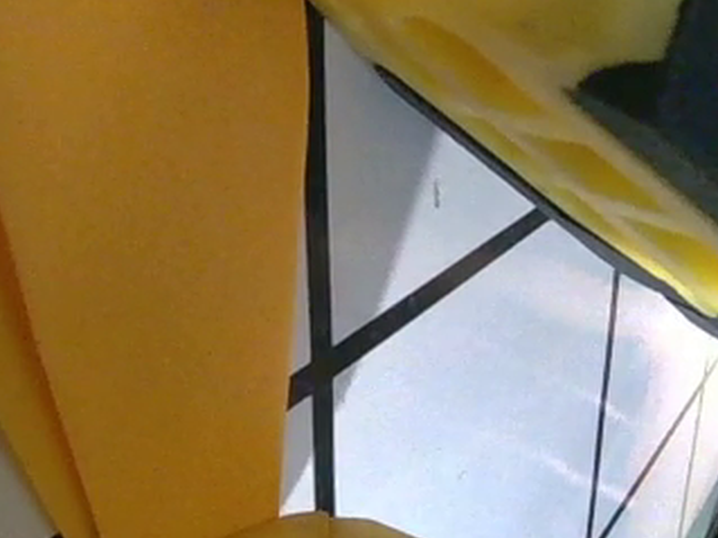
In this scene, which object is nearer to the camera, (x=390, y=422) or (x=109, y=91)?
(x=109, y=91)

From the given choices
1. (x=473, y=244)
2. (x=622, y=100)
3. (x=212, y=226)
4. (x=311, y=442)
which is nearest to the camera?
(x=622, y=100)

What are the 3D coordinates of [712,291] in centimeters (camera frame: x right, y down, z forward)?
(2.7, 0.2, 7.0)

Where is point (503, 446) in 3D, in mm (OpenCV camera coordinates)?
(24, 30, 152)

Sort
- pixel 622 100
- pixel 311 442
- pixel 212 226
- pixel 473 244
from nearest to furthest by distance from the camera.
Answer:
1. pixel 622 100
2. pixel 212 226
3. pixel 311 442
4. pixel 473 244

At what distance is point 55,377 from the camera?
6.5 cm

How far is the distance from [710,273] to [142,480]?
48 mm

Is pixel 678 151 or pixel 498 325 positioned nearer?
pixel 678 151

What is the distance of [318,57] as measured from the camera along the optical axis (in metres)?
0.086

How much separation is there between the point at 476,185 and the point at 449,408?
3.3 centimetres

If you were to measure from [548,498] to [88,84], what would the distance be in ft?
0.474

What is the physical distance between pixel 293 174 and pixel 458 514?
3.10 inches

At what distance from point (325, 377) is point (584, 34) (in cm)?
6.2

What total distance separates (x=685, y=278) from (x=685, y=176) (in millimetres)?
25

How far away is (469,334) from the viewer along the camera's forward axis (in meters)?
0.130

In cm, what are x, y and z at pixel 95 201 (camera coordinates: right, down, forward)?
(-1.9, -0.5, 6.4)

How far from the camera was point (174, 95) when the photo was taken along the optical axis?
2.65 inches

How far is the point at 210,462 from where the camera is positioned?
82 millimetres

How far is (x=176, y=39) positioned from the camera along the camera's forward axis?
66mm

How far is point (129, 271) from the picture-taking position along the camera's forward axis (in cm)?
6.9

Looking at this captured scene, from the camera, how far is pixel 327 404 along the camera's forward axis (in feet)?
0.334

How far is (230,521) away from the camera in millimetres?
86

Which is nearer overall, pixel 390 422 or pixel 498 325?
pixel 390 422
